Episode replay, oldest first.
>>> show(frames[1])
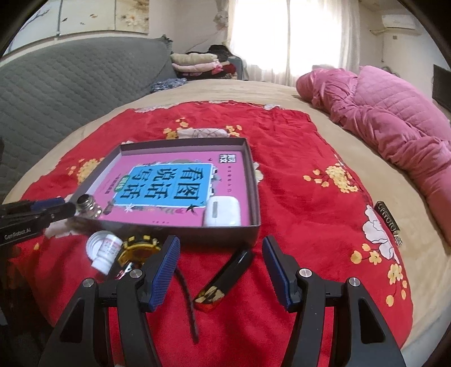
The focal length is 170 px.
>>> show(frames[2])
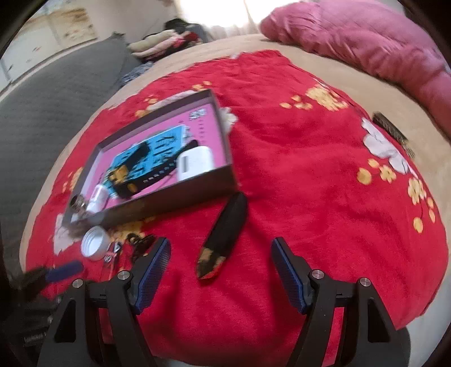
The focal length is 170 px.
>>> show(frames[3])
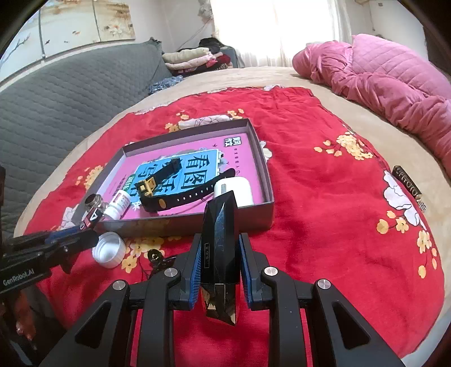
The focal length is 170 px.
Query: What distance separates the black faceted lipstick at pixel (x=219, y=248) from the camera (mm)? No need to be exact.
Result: 99 millimetres
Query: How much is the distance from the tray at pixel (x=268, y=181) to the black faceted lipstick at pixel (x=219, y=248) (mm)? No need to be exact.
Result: 111 millimetres
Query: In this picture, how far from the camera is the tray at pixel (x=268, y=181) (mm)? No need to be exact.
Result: 186 millimetres
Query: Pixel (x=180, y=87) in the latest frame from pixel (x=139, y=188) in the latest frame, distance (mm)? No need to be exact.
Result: 1102 millimetres
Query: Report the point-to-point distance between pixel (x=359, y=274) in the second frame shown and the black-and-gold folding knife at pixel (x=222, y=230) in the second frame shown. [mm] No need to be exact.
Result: 129 millimetres
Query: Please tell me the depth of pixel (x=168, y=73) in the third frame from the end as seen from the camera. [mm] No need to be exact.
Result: 1407 millimetres
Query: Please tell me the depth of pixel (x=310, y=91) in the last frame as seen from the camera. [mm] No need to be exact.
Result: 492 millimetres
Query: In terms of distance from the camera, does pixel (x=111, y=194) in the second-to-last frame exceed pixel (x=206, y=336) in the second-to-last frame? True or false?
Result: true
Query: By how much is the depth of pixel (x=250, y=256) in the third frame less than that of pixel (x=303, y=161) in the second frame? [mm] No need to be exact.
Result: 85 millimetres
